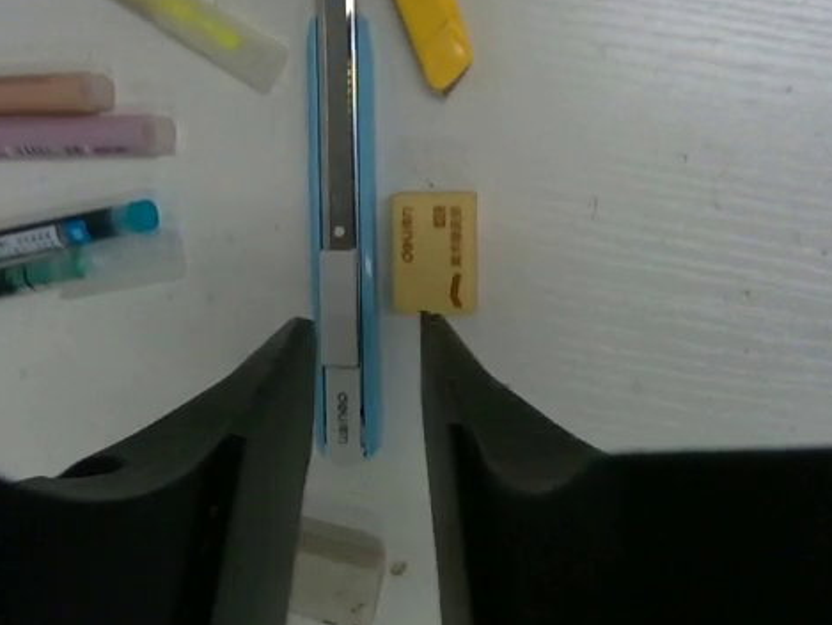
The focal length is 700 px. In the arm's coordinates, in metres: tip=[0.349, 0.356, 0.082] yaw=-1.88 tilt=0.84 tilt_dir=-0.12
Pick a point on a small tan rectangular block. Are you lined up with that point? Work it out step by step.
Small tan rectangular block: pixel (433, 224)
Going straight down, the gripper lands at: (403, 304)
Gap right in the image ≈ 0.008 m
Gap up in the image ≈ 0.020 m
Image right, in the arm's axes = (cos(yaw), sin(yaw)) = (cos(-1.88), sin(-1.88)) = (-0.304, -0.953)
Image up, in the arm's axes = (-sin(yaw), cos(yaw)) = (0.953, -0.304)
Move = gap right × image right + gap up × image up = 0.008 × (-0.304, -0.953) + 0.020 × (0.953, -0.304) = (0.017, -0.014) m
Goal = tip + move = (0.349, 0.356) + (0.017, -0.014) = (0.366, 0.342) m
Length of the move = √(0.017² + (-0.014)²) = 0.022 m
Lined up (within 0.02 m)? 0.022 ≥ 0.02, so no
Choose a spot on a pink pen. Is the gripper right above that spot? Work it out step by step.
Pink pen: pixel (133, 135)
Going straight down, the gripper lands at: (403, 304)
Gap right in the image ≈ -0.077 m
Gap up in the image ≈ 0.047 m
Image right, in the arm's axes = (cos(yaw), sin(yaw)) = (cos(-1.88), sin(-1.88)) = (-0.304, -0.953)
Image up, in the arm's axes = (-sin(yaw), cos(yaw)) = (0.953, -0.304)
Move = gap right × image right + gap up × image up = -0.077 × (-0.304, -0.953) + 0.047 × (0.953, -0.304) = (0.068, 0.059) m
Goal = tip + move = (0.349, 0.356) + (0.068, 0.059) = (0.417, 0.415) m
Length of the move = √(0.068² + 0.059²) = 0.090 m
Lined up (within 0.02 m)? 0.090 ≥ 0.02, so no
